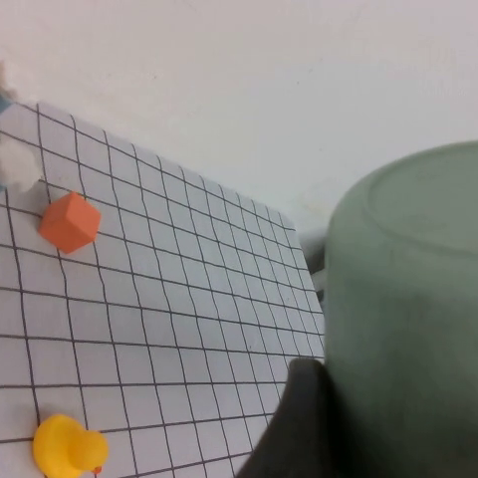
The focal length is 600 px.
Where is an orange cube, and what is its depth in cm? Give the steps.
Location: (69, 220)
Edges: (49, 206), (92, 241)
Size in pixels = sqrt((92 - 49)^2 + (241 - 206)^2) = 55 px
True size ≈ 3.9 cm
Distance = focal length * true size / size in pixels = 600 * 3.9 / 55 = 42.5 cm
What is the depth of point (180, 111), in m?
0.554
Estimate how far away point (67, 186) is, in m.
0.477
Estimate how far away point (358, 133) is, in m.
0.644
